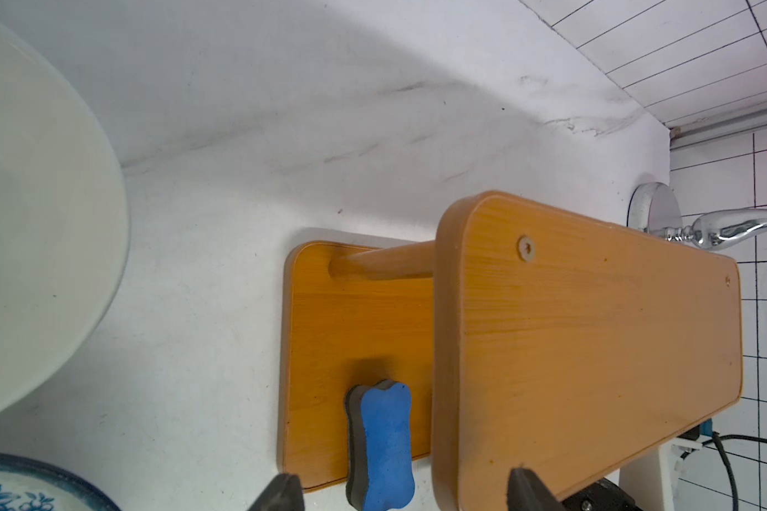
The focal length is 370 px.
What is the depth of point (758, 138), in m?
0.568
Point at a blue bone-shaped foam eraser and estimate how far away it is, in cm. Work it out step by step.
Position in the image: (378, 405)
Endpoints: (349, 451), (411, 448)
Span in the image = sqrt((411 - 349)**2 + (451 - 448)**2) = 62 px
Physical span ~ 3.6 cm
Depth = focal length * physical span / span in the image = 370 * 3.6 / 62 = 21.5 cm
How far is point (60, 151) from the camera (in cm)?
12.4
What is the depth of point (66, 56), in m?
0.163
